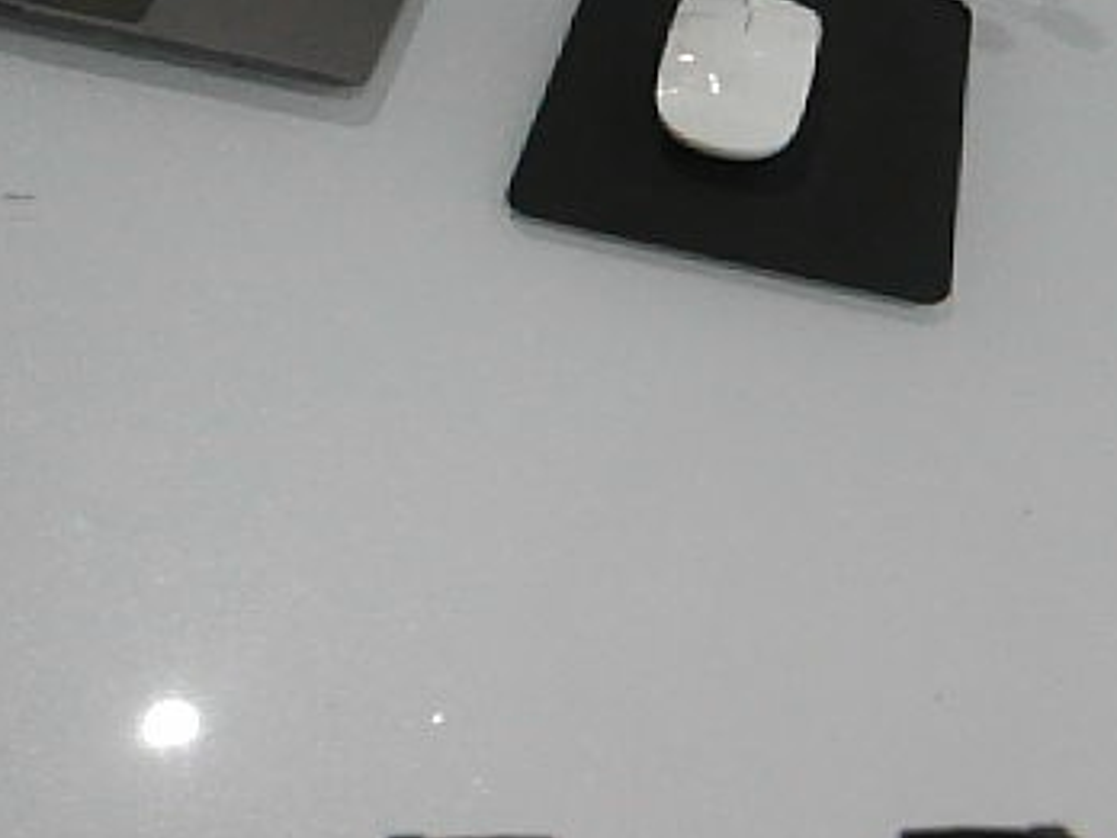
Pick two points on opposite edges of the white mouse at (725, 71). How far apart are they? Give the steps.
Physical size ≈ 5.8 cm
Edge pixels: (661, 55), (807, 91)
Apparent size = √((807 - 661)² + (91 - 55)²) = 150 px
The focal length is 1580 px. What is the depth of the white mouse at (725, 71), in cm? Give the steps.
Distance = focal length · physical size / apparent size = 1580 · 5.8 / 150 = 61.1 cm
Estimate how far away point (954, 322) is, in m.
0.57
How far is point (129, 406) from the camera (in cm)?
48.1
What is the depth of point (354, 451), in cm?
48.3
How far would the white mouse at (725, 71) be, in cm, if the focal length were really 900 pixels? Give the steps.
Distance = focal length · physical size / apparent size = 900 · 5.8 / 150 = 34.8 cm
